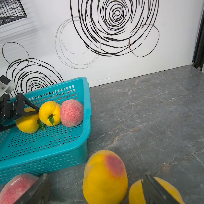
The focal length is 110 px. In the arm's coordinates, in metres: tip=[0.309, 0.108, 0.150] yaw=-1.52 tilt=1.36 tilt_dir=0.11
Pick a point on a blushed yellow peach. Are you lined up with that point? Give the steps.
Blushed yellow peach: at (104, 176)
Where the gripper would land if lowered straight down: (119, 200)
Offset right in the picture ~ -0.015 m
Offset up in the picture ~ 0.022 m
Picture right, in the arm's axes = (cos(yaw), sin(yaw)) = (cos(-1.52), sin(-1.52)) = (0.051, -0.999)
Picture up, in the arm's axes = (-sin(yaw), cos(yaw)) = (0.999, 0.051)
Move = offset right * picture right + offset up * picture up = -0.015 * (0.051, -0.999) + 0.022 * (0.999, 0.051) = (0.021, 0.016) m
New position = tip + move = (0.309, 0.108) + (0.021, 0.016) = (0.330, 0.124) m
Length of the move = sqrt(0.021**2 + 0.016**2) = 0.026 m
Lined up (within 0.02 m)? 0.026 >= 0.02, so no
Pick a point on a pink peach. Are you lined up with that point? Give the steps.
Pink peach: at (71, 113)
Where the gripper would land if lowered straight down: (119, 200)
Offset right in the picture ~ -0.109 m
Offset up in the picture ~ 0.189 m
Picture right, in the arm's axes = (cos(yaw), sin(yaw)) = (cos(-1.52), sin(-1.52)) = (0.051, -0.999)
Picture up, in the arm's axes = (-sin(yaw), cos(yaw)) = (0.999, 0.051)
Move = offset right * picture right + offset up * picture up = -0.109 * (0.051, -0.999) + 0.189 * (0.999, 0.051) = (0.183, 0.119) m
New position = tip + move = (0.309, 0.108) + (0.183, 0.119) = (0.492, 0.227) m
Length of the move = sqrt(0.183**2 + 0.119**2) = 0.218 m
Lined up (within 0.02 m)? 0.218 >= 0.02, so no
